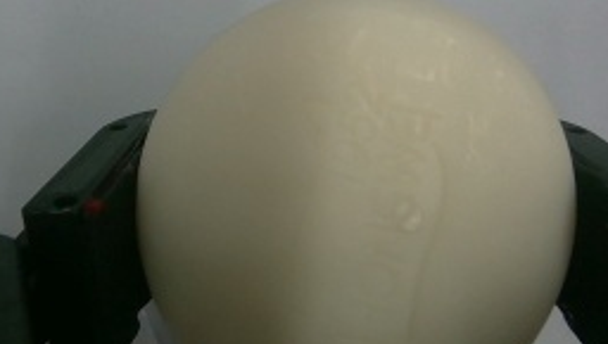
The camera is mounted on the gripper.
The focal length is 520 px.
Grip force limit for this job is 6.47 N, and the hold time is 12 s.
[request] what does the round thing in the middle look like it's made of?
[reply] It looks like smooth plastic or rubber.
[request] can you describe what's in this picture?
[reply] A big cream-coloured ball with faint raised markings sits between two dark gripper jaws, against a plain greyish background.
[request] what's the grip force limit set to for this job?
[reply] The grip force limit is 6.47 N.
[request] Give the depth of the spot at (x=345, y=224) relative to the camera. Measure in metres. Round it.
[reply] 0.07 metres.
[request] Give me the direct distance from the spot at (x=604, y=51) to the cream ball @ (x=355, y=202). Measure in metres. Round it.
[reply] 0.08 metres.
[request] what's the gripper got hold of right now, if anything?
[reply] It looks to be holding a large, pale, rounded object between its two dark jaws.
